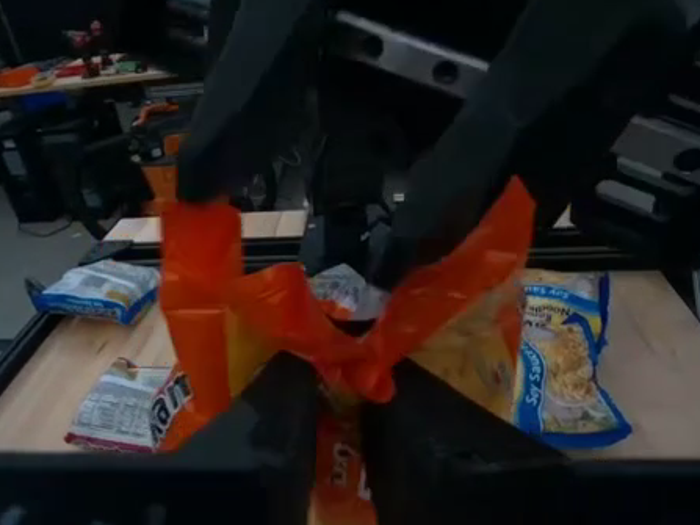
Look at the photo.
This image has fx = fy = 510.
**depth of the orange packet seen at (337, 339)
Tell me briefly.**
8.9 centimeters or so.

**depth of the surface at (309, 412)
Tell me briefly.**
7.5 centimeters or so.

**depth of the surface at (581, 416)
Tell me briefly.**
42.7 centimeters or so.

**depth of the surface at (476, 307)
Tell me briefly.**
10.3 centimeters or so.

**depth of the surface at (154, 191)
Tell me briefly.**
240.6 centimeters or so.

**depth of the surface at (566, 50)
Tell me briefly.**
9.6 centimeters or so.

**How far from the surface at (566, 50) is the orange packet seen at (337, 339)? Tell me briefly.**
That's roughly 6.6 centimeters.

